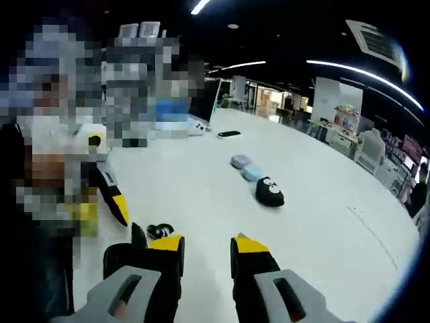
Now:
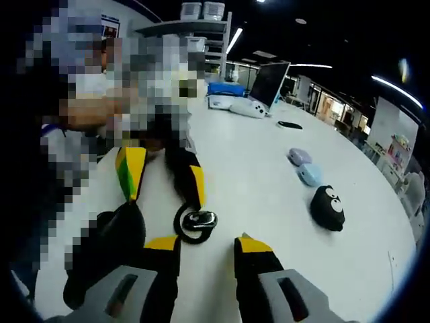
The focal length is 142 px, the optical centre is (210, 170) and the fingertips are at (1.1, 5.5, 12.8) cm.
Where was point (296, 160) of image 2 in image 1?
[238, 165]
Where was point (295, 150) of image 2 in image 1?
[236, 157]
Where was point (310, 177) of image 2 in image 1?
[251, 174]
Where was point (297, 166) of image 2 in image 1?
[240, 169]
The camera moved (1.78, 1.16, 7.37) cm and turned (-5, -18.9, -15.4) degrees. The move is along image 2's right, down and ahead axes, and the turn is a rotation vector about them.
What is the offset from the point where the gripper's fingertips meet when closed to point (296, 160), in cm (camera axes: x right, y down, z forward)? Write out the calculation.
Match in image 1: (238, 165)
Lens distortion: too large to triangulate
Estimated depth ≈ 24.0 cm
Right of the camera ≈ 16.9 cm
Down from the camera ≈ -1.9 cm
From the fingertips = (right, down, depth) − fingertips = (16.9, -1.9, 24.0) − (1.1, 5.5, 12.8) = (15.8, -7.4, 11.2) cm
Is that point where the fingertips would close? no
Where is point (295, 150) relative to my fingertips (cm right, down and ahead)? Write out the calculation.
Match in image 1: (236, 157)
Lens distortion: too large to triangulate
Estimated depth ≈ 25.3 cm
Right of the camera ≈ 17.7 cm
Down from the camera ≈ -4.1 cm
From the fingertips = (right, down, depth) − fingertips = (17.7, -4.1, 25.3) − (1.1, 5.5, 12.8) = (16.6, -9.6, 12.5) cm
Is that point where the fingertips would close? no
